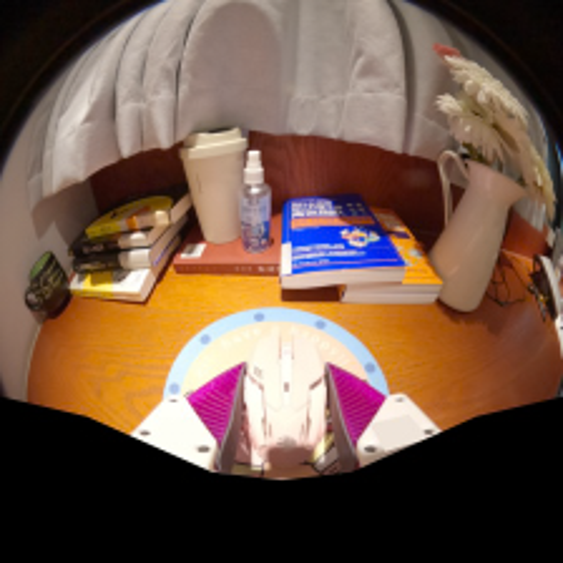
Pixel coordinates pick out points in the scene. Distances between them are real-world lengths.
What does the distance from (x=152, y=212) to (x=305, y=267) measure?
0.24m

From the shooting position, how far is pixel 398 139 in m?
0.17

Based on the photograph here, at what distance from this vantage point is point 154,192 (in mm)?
350

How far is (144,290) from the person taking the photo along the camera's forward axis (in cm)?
26.8

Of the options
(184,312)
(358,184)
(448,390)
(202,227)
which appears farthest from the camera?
(358,184)

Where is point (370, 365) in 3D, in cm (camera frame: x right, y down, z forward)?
(9.5, 9.1, 21.0)

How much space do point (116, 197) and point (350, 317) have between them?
0.52m

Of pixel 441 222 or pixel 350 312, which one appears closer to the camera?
pixel 350 312

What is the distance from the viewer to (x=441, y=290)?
0.27 metres

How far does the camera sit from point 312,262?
25.7cm

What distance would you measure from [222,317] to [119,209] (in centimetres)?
29.8

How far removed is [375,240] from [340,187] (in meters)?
0.16

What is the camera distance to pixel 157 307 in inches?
10.57

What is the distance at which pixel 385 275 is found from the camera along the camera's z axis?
24.5 centimetres

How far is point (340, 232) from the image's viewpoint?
298 mm

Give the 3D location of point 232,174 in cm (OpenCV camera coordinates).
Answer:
(-6.5, -13.9, 26.0)

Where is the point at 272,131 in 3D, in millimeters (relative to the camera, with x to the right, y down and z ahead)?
(-14, -220, 271)

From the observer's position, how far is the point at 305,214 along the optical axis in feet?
1.13

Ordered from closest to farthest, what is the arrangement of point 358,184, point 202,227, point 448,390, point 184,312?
point 448,390, point 184,312, point 202,227, point 358,184

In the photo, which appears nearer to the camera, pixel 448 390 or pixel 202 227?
pixel 448 390

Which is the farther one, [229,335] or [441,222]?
[441,222]

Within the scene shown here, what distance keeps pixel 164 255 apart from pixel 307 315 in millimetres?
240

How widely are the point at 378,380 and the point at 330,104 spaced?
0.37 m
